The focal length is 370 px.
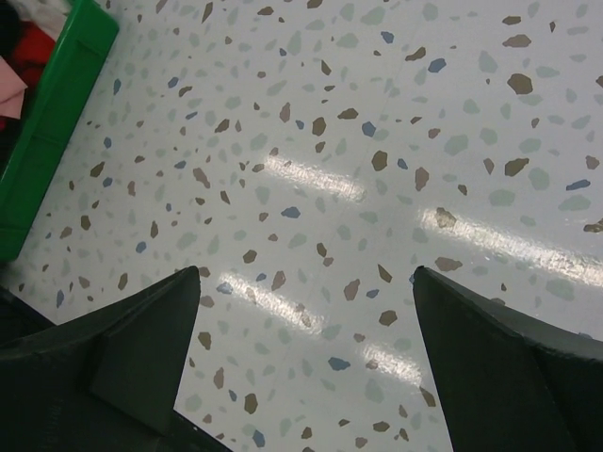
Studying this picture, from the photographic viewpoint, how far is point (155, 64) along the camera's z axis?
444 millimetres

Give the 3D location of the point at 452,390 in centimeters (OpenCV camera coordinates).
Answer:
(4.3, 4.7, 11.0)

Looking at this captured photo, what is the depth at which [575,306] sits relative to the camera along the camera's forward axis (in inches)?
10.76

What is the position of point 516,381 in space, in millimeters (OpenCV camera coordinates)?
(43, 31, 76)

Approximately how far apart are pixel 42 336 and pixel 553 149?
0.340 metres

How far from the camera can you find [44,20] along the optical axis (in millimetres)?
445

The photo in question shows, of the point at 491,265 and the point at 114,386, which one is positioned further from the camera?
the point at 491,265

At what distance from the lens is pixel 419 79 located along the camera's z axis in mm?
333

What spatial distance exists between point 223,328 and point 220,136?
20.2 cm

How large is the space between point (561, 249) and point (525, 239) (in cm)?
2.5

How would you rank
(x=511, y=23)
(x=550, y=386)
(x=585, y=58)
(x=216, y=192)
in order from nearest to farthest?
(x=550, y=386) → (x=585, y=58) → (x=511, y=23) → (x=216, y=192)

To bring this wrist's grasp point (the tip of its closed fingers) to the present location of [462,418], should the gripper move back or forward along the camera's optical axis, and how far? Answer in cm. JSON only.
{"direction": "back", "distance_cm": 4.6}

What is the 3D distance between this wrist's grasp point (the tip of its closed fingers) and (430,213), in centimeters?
20.0

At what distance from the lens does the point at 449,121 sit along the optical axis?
12.60 inches

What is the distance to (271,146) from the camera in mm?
377

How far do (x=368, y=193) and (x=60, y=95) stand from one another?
391mm

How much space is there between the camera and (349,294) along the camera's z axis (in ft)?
1.090

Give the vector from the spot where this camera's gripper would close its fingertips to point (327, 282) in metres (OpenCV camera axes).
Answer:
(0.018, 0.028, 0.191)

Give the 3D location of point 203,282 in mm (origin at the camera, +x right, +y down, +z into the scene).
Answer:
(-110, 52, 386)

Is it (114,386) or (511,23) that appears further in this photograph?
(511,23)

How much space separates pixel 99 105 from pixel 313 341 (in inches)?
15.71

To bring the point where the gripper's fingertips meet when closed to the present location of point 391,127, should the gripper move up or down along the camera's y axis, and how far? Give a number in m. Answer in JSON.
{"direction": "up", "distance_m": 0.113}

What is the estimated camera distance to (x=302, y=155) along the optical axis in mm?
363

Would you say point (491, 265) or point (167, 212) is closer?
point (491, 265)

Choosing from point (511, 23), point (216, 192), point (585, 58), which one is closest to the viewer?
point (585, 58)

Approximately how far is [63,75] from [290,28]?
277mm

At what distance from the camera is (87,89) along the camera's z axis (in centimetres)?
46.9
